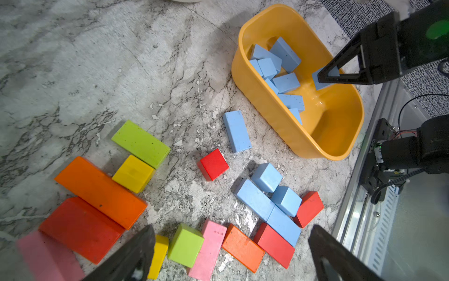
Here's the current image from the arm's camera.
If the photo were rotated 90 degrees clockwise, would the green bar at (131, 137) appear above or below the red cube at (212, 165)? Answer: Above.
To slide the red cube at (212, 165) until it touches the green bar, which way, right or left, must the red cube at (212, 165) be pushed as seen in the image? Answer: Left.
If the yellow tray at (332, 115) were dragged vertically to the bottom of the photo, would the bottom-left quarter contain it? Answer: No.
Looking at this photo directly, which side of the picture is the yellow tray at (332, 115) on, right or left? Answer: Right.
Is the left half of the image free of the yellow cube at (133, 176)? Answer: No.
